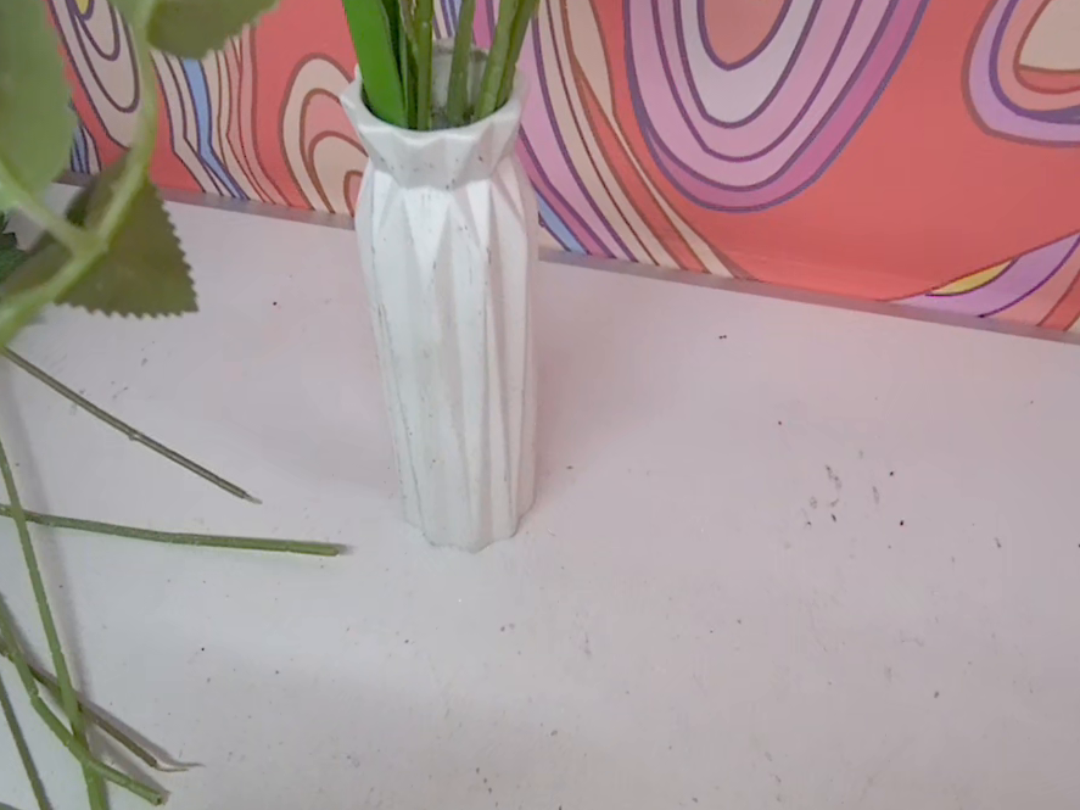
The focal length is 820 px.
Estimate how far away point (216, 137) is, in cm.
67.0
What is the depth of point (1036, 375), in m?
0.573
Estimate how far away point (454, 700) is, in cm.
43.9
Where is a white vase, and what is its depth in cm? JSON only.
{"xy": [447, 225], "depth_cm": 33.5}
